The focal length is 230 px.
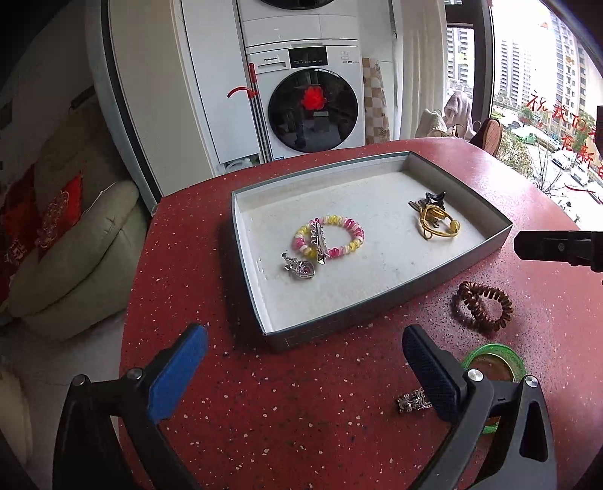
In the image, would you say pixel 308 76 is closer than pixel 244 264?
No

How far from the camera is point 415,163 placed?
0.326 meters

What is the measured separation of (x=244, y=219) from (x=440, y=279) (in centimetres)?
23.9

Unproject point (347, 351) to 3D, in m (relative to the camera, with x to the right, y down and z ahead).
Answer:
(0.033, 0.072, 0.166)

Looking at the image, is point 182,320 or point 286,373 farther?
point 182,320

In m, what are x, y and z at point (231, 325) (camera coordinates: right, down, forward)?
(-0.065, 0.060, 0.195)

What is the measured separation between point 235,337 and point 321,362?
0.250ft

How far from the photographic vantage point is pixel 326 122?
1111mm

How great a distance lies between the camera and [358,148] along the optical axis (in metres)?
0.436

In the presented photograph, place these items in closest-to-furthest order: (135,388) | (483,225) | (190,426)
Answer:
(135,388) → (190,426) → (483,225)

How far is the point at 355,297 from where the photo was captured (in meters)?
0.195

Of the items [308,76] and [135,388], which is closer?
[135,388]

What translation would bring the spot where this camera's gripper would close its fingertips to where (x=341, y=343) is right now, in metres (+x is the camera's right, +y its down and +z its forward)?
(0.029, 0.032, 0.041)

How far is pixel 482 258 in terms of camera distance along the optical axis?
20.3cm

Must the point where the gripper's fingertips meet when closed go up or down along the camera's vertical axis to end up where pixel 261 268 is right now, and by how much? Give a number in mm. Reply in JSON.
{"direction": "up", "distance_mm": 24}

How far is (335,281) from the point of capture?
8.25 inches

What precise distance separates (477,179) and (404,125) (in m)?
1.039

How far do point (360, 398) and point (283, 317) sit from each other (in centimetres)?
9.1

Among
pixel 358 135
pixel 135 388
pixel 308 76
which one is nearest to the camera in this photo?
pixel 135 388

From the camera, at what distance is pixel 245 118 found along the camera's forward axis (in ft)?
3.323

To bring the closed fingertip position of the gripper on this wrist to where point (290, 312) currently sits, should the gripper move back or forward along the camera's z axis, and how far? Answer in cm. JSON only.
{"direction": "forward", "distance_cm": 6.4}

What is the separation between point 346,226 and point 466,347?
0.575 feet

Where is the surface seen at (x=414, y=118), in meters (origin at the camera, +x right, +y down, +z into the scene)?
(0.612, -0.775, 1.017)

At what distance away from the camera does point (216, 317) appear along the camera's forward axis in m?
0.202

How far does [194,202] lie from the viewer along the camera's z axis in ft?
1.188

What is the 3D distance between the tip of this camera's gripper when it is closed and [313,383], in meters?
0.061

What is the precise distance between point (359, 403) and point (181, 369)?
120mm
